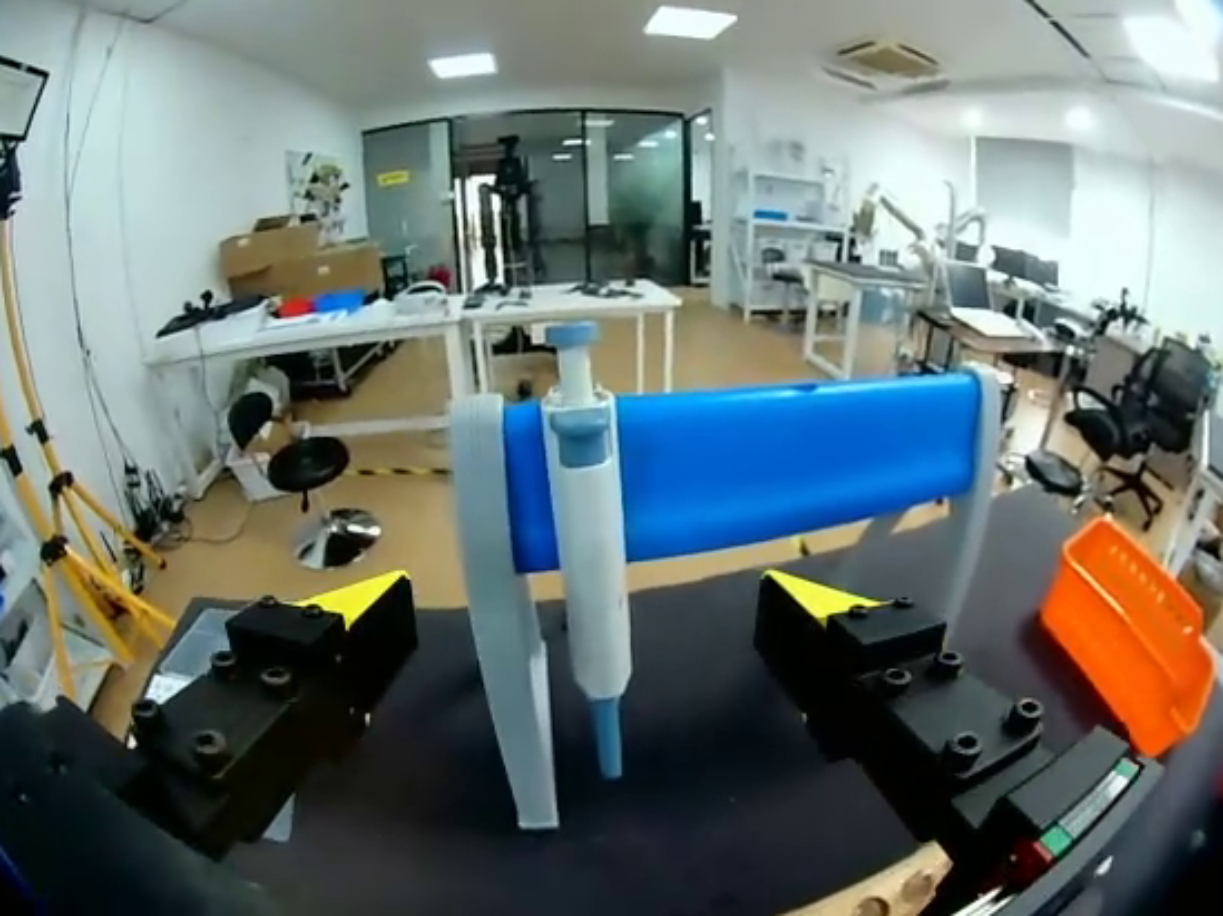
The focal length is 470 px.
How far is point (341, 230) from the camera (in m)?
4.250
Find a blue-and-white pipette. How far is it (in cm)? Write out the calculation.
Location: (586, 498)
Endpoints: (558, 553), (624, 548)
Span in the image = sqrt((624 - 558)**2 + (553 - 548)**2) = 66 px
True span ~ 2.3 cm
Depth = focal length * true span / span in the image = 470 * 2.3 / 66 = 16.4 cm
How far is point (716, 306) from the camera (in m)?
4.714
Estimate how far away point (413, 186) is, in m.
5.031
